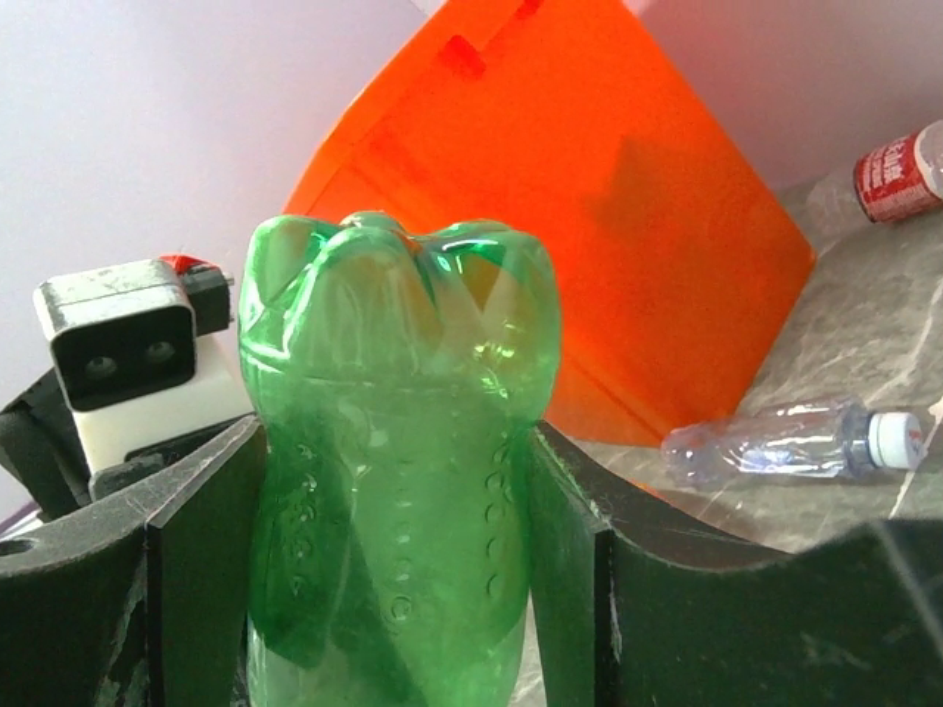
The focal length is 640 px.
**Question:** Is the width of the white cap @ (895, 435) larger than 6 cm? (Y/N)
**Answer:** N.

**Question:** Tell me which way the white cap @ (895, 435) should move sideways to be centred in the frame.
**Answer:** Left.

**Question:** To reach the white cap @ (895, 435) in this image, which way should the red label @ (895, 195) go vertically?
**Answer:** Down.

